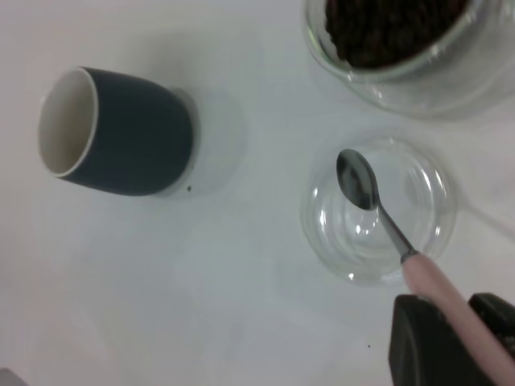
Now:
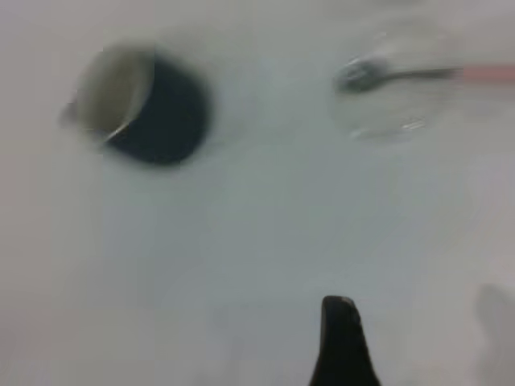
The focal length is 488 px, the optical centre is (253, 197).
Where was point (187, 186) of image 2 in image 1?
[153, 219]
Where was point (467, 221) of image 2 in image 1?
out of view
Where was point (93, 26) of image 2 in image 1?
out of view
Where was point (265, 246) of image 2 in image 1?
[200, 324]
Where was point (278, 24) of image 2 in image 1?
[277, 73]
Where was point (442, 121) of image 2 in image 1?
[403, 288]
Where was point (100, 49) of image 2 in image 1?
[115, 21]
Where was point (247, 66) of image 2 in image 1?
[235, 111]
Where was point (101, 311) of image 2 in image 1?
[64, 303]
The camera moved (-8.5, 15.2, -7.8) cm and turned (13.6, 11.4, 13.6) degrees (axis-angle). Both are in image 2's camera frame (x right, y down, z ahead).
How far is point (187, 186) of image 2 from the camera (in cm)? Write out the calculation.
In image 1: (153, 219)
Lens distortion: small
Without the rotation = (153, 219) rotated by (-13.6, -11.4, -13.6) degrees = (63, 382)
Parallax in y = 382 - 186 = 196 px
Pixels from centre = 382 - 197 = 185 px
Depth = (focal length × move down - pixels from centre × move ahead) / parallax = (488 × 15.2 - 185 × (-7.8)) / 196 = (7417.6 - (-1443)) / 196 = 8860.6 / 196 = 45.2 cm
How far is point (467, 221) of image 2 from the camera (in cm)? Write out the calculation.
In image 1: out of view, so can't triangulate
Depth by eye ≈ 32.6 cm
